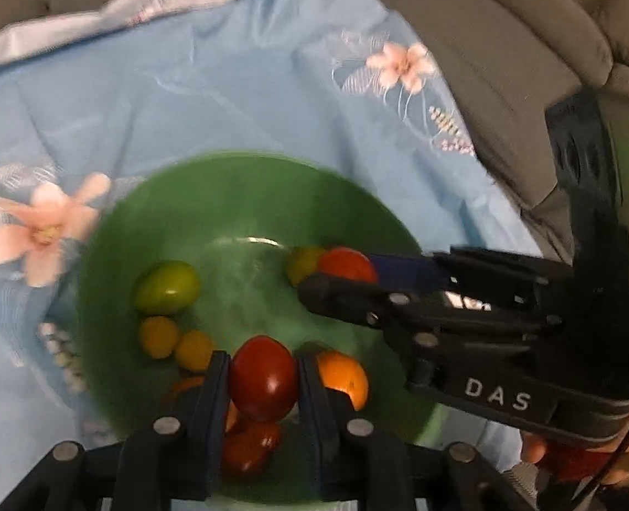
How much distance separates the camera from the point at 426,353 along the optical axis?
9.4cm

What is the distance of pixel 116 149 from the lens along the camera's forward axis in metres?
0.24

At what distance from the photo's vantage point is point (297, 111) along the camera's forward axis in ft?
1.30

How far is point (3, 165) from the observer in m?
0.20

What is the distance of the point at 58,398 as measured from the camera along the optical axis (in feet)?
0.49

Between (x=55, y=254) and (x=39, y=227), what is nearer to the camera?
(x=55, y=254)

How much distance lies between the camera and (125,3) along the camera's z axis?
30.0 cm

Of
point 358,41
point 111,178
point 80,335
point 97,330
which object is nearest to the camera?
point 80,335

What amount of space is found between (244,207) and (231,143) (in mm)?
121

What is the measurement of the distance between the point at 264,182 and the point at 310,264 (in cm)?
6.5

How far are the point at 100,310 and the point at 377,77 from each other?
0.53 meters

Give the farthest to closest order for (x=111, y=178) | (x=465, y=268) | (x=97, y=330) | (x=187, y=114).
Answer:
(x=187, y=114), (x=111, y=178), (x=465, y=268), (x=97, y=330)

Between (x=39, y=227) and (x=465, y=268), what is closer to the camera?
(x=465, y=268)

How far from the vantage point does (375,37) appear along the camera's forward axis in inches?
20.00

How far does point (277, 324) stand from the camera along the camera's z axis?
231 millimetres

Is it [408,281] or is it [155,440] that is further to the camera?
[408,281]

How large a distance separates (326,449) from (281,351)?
0.151ft

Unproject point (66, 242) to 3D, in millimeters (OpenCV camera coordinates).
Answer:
(-151, -10, 167)

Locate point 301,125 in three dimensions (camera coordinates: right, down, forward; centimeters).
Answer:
(-1.2, -15.3, 37.8)

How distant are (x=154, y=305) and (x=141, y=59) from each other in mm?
287

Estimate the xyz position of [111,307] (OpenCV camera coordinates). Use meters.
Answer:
(-0.108, 0.027, 0.155)

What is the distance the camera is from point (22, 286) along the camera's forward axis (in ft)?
0.47

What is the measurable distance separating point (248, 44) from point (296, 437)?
0.53 m
